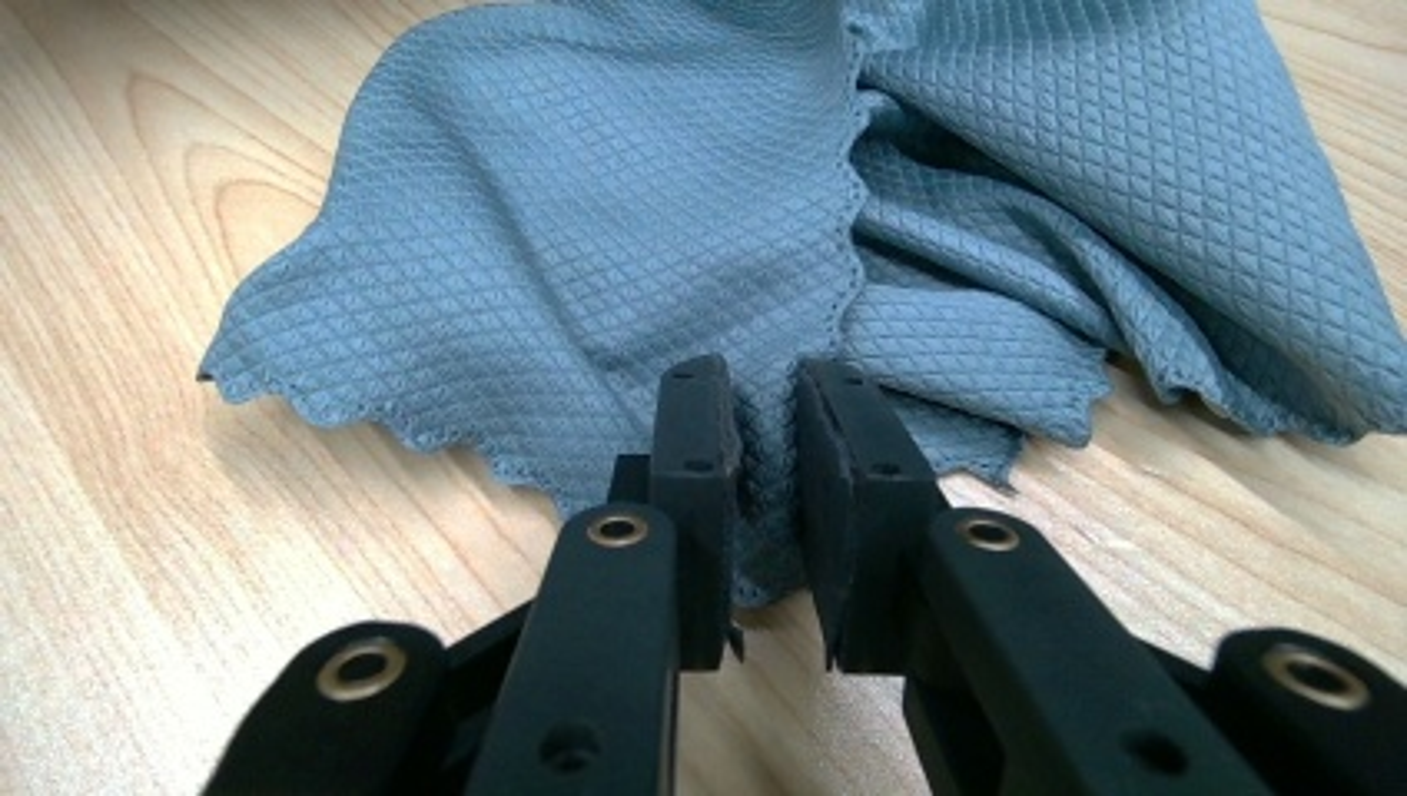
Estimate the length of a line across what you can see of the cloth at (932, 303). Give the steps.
Physical span ≈ 14.8 cm
Edges: (230, 303), (1385, 303)
Apparent span = 1385 - 230 = 1155 px
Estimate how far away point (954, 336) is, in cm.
10.4
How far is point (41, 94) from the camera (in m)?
0.157
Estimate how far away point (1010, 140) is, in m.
0.107
